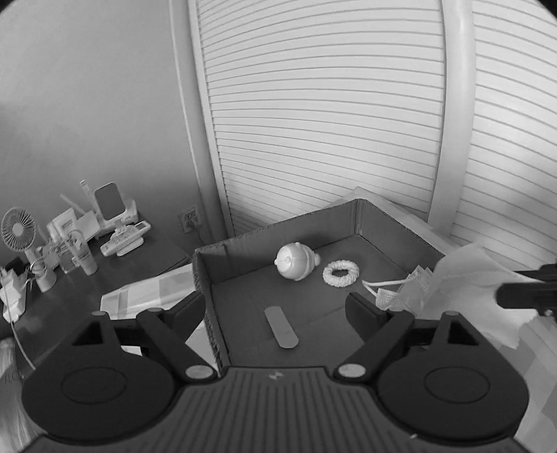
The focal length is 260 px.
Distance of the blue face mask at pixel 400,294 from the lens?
The blue face mask at pixel 400,294 sits 221mm from the camera.
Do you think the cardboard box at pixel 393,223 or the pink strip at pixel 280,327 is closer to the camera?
Depth-wise, of the cardboard box at pixel 393,223 and the pink strip at pixel 280,327, the nearer is the pink strip.
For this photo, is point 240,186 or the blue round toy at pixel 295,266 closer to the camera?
Of point 240,186 and the blue round toy at pixel 295,266, the camera is closer to the blue round toy at pixel 295,266.
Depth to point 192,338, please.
Point 192,338 appears at a camera distance of 284mm.
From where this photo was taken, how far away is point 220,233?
In camera coordinates, point 220,233 has a depth of 1086mm.
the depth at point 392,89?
By my estimate, point 392,89 is 386mm from the camera.
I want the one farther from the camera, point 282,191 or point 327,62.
In this photo, of point 282,191 and point 327,62, the more distant one is point 282,191.
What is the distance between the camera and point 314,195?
The camera depth at point 314,195 is 666mm.
